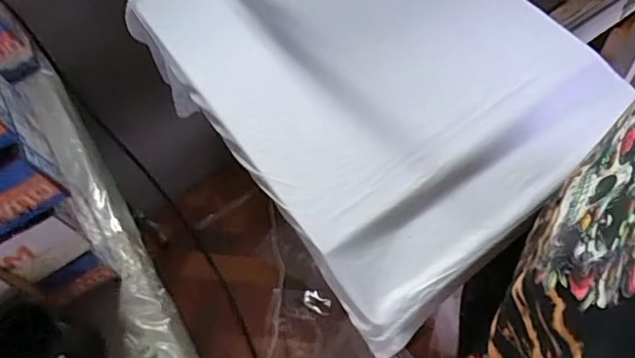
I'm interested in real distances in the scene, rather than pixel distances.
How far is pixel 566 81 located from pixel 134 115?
3.689 ft

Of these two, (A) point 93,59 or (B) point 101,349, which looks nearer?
(B) point 101,349

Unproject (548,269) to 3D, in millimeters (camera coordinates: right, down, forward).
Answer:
(151, 59, 316)

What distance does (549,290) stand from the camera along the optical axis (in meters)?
0.311

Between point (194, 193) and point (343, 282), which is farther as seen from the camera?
point (194, 193)

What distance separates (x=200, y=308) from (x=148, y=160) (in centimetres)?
43.8

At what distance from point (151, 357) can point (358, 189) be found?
317 mm

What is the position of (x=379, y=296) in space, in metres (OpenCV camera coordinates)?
(0.062, 0.114, 0.497)

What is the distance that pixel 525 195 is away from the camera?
1.722ft

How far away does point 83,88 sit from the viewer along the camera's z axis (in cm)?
128.0

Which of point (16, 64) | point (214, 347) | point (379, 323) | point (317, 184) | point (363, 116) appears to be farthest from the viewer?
point (214, 347)

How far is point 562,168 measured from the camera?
20.84 inches

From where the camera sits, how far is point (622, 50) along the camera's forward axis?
1036 millimetres

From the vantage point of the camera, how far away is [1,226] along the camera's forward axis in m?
0.543

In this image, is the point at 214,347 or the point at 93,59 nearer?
the point at 93,59

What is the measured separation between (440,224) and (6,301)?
471 mm

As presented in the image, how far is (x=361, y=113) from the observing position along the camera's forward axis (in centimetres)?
60.9

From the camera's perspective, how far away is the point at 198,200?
1.612m

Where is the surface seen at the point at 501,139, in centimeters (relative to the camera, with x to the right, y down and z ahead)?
(20.9, -4.5, 55.2)

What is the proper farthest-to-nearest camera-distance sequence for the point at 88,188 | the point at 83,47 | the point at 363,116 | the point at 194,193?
1. the point at 194,193
2. the point at 83,47
3. the point at 88,188
4. the point at 363,116

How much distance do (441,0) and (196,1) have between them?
0.335 metres

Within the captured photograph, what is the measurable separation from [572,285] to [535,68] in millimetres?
380

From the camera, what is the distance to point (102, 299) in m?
0.659
